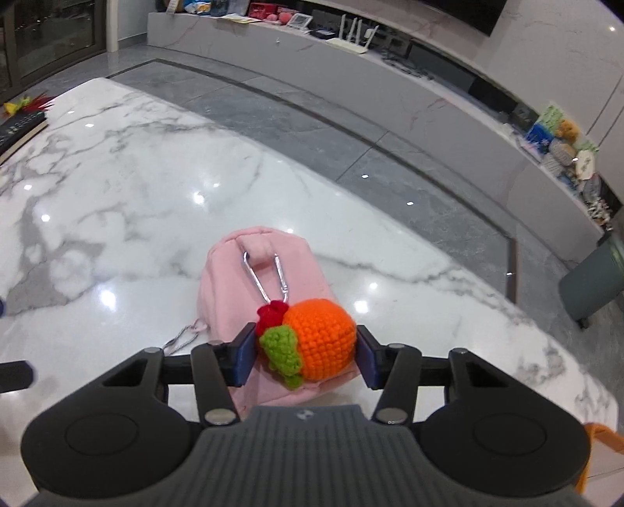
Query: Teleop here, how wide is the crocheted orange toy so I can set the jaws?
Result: approx. 3.9 centimeters
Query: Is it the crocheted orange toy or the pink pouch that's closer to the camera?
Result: the crocheted orange toy
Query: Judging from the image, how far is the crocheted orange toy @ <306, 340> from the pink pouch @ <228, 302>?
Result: approx. 6.9 centimeters
